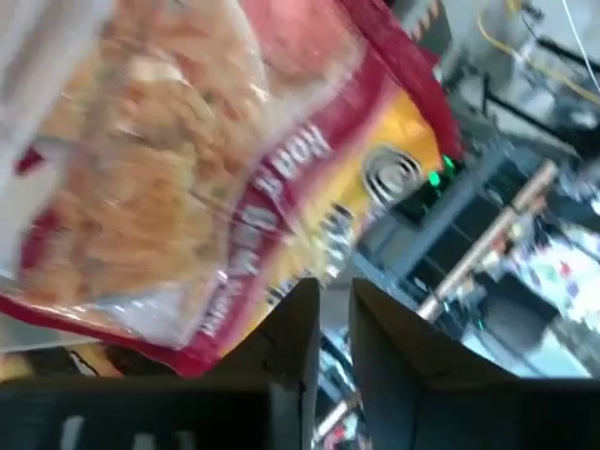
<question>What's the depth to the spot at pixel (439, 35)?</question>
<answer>2.1 m.</answer>
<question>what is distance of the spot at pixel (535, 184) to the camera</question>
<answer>Depth: 2.4 m.</answer>
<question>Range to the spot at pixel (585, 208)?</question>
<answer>Somewhere near 2.4 m.</answer>
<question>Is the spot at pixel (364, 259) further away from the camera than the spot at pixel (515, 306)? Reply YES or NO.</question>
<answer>YES</answer>
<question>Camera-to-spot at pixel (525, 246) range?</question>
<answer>Maybe 2.5 m.</answer>
